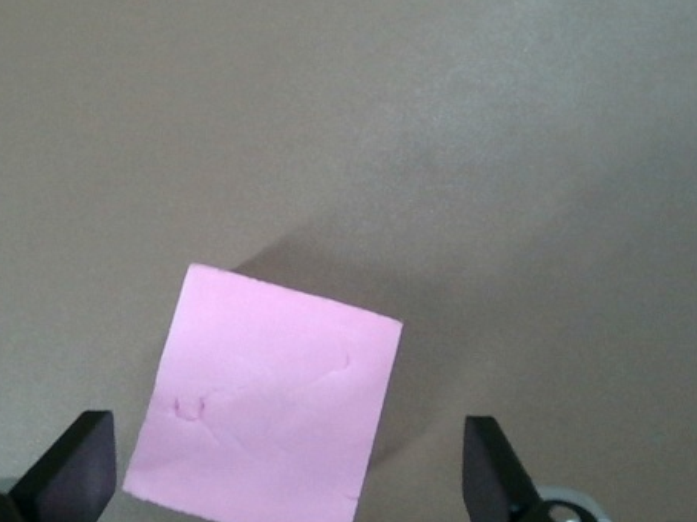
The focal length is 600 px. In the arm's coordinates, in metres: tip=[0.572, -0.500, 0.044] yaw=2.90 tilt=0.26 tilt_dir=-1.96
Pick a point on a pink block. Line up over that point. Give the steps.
Pink block: pixel (255, 441)
Spot straight below the gripper: (289, 446)
Offset right in the image ≈ -0.009 m
Offset up in the image ≈ 0.004 m
Image right, in the arm's axes = (cos(yaw), sin(yaw)) = (cos(2.90), sin(2.90)) = (-0.971, 0.239)
Image up, in the arm's axes = (-sin(yaw), cos(yaw)) = (-0.239, -0.971)
Move = offset right × image right + offset up × image up = -0.009 × (-0.971, 0.239) + 0.004 × (-0.239, -0.971) = (0.008, -0.006) m
Target = tip + move = (0.572, -0.500) + (0.008, -0.006) = (0.580, -0.506) m
Distance to move = √(0.008² + (-0.006)²) = 0.010 m
Lined up already (within 0.02 m)? 0.010 < 0.02, so yes
